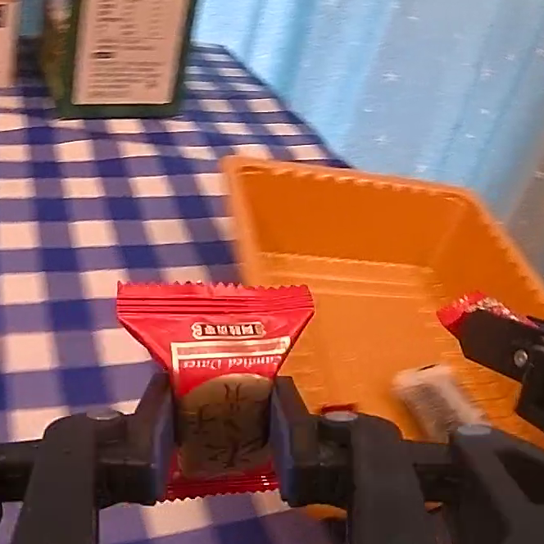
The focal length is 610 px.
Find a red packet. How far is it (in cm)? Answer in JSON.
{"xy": [221, 341], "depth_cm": 14.3}
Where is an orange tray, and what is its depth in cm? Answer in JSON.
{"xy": [385, 251], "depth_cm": 46.5}
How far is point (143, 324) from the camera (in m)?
0.142
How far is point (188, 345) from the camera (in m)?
0.141
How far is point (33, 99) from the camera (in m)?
0.578
